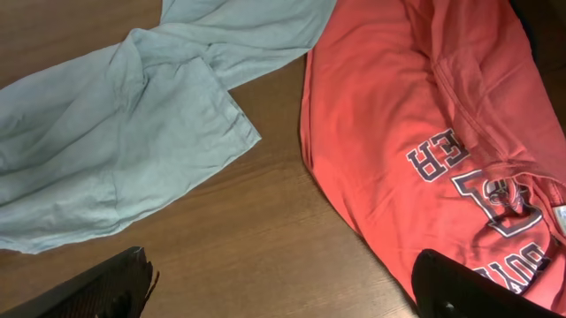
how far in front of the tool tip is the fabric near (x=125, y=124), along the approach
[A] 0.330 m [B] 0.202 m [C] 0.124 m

A

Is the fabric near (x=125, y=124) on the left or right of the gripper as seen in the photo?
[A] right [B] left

B

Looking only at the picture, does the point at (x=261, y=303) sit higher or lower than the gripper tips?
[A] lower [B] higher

A

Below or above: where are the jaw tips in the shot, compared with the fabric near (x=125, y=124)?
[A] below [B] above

A

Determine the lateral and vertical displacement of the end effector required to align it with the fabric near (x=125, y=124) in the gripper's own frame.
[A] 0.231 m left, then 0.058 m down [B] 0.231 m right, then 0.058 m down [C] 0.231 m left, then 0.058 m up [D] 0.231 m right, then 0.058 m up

A

